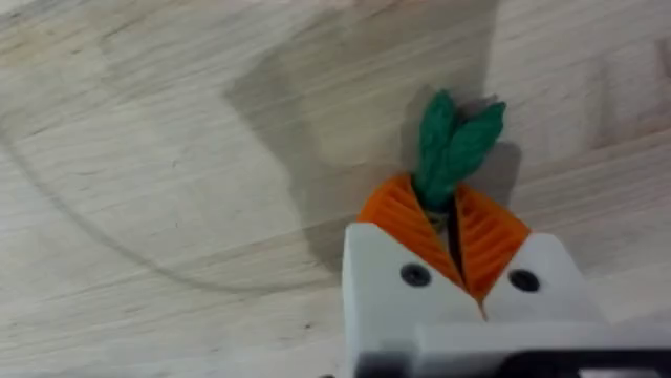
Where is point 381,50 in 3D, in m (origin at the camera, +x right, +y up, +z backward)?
(0.019, 0.056, -0.150)

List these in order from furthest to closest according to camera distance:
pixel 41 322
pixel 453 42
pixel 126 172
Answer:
pixel 41 322
pixel 126 172
pixel 453 42

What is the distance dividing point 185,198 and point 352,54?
3.94 inches

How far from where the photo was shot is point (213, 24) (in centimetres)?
14.6

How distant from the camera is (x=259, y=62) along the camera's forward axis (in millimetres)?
152

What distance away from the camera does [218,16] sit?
14.5 centimetres

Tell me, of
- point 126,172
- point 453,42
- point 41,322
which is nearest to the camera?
point 453,42

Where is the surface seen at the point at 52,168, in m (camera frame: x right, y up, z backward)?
(-0.125, 0.011, -0.171)

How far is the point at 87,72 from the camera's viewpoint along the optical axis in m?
0.153

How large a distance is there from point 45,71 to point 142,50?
0.041m

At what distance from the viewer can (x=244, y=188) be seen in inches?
6.93

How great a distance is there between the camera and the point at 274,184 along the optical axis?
175 millimetres

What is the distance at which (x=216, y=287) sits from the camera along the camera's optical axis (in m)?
0.201

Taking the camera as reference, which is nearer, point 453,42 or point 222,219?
point 453,42

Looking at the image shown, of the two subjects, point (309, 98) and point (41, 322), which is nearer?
point (309, 98)

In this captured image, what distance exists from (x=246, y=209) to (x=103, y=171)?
66 mm

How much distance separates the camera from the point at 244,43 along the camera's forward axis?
0.488 feet

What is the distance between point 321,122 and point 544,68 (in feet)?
0.304

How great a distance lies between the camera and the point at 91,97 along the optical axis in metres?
0.158

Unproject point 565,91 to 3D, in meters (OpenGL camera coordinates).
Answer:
(0.096, 0.042, -0.157)

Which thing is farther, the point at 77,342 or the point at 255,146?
the point at 77,342

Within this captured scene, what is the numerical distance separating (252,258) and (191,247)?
3.0 cm

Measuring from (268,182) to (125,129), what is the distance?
0.065m
